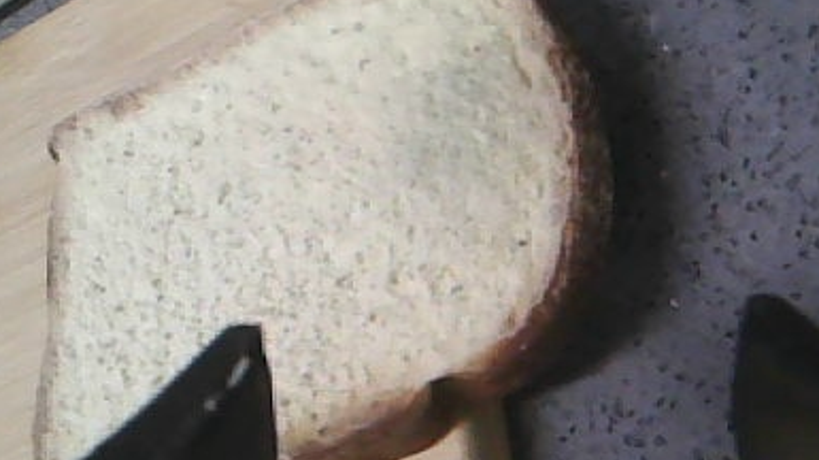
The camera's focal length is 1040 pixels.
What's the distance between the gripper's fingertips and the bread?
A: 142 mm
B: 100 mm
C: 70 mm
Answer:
B
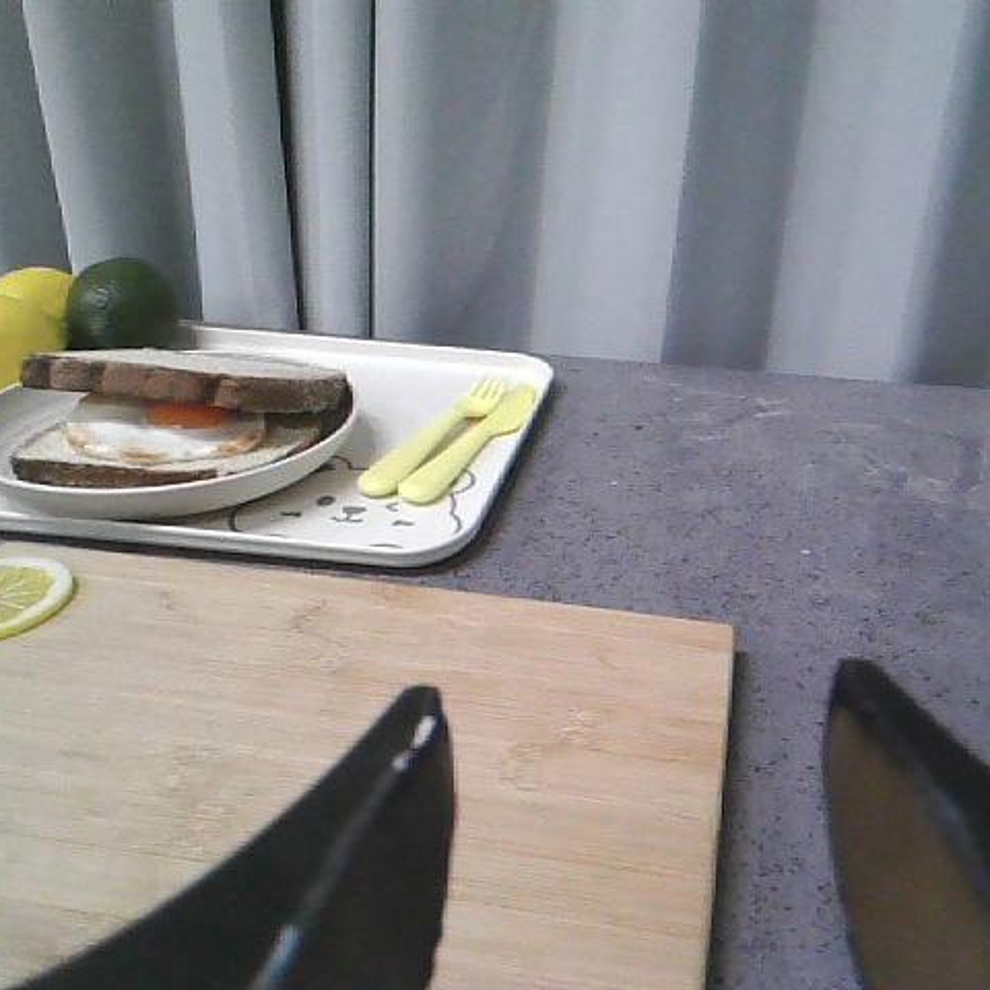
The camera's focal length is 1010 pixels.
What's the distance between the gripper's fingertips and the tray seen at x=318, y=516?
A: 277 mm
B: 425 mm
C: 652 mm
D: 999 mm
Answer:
B
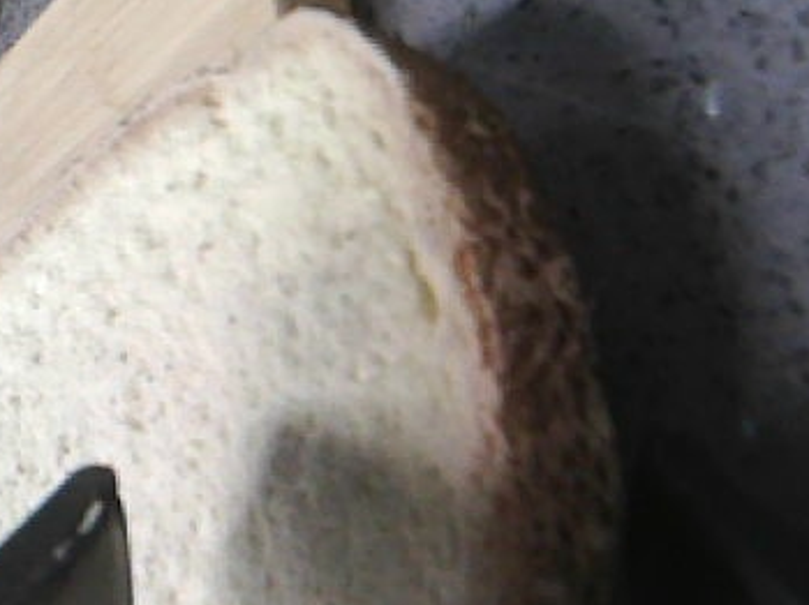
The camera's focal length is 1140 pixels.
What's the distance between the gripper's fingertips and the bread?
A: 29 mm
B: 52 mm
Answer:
A
